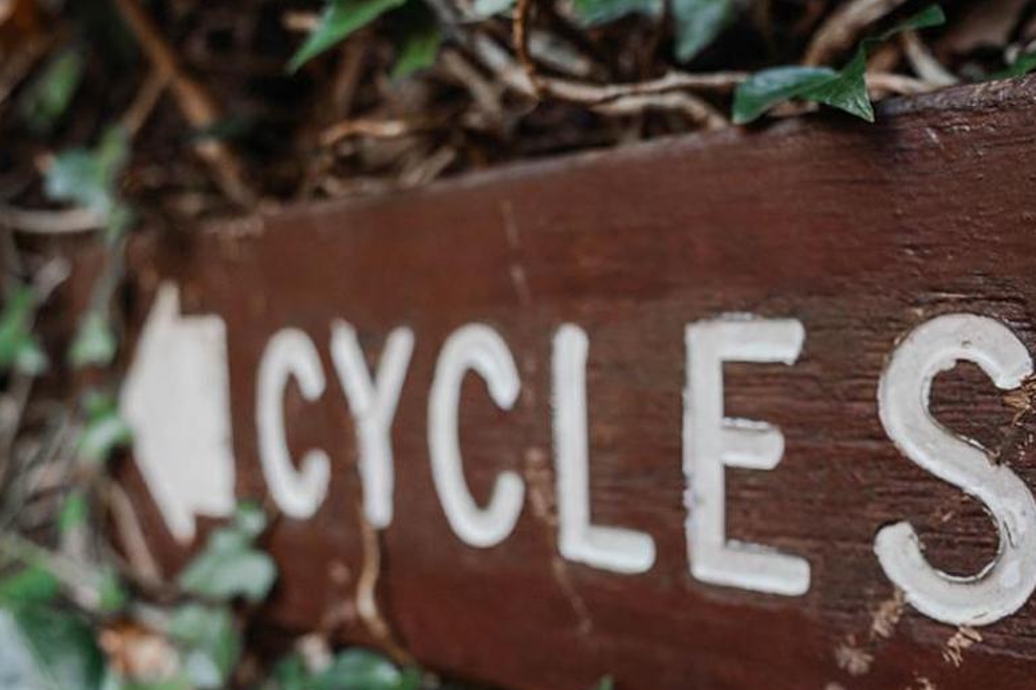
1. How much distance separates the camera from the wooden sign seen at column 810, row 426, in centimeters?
~28.6 cm
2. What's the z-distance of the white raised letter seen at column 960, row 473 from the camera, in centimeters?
~26.3 cm
